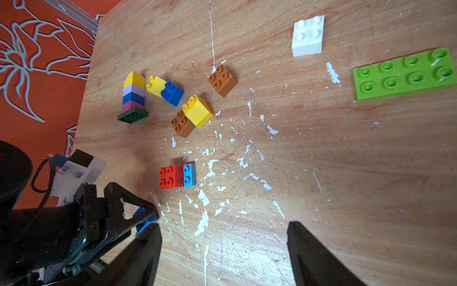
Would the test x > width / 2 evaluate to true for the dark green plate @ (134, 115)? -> no
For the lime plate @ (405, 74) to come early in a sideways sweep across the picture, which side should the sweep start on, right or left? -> right
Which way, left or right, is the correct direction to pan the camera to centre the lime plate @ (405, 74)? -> right
